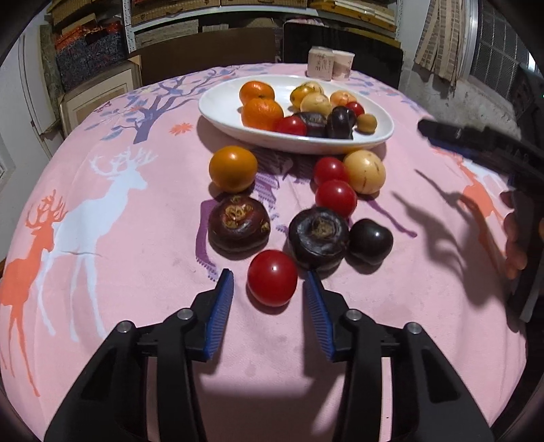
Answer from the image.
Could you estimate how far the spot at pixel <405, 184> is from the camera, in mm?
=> About 190 mm.
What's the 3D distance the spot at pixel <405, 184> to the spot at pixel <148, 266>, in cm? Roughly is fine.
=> About 25 cm.
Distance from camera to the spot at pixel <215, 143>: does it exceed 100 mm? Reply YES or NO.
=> YES.
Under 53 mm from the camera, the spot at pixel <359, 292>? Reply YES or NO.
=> NO.
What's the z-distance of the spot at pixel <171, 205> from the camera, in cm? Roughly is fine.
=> About 16 cm.
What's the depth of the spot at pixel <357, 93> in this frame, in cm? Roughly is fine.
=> About 28 cm.
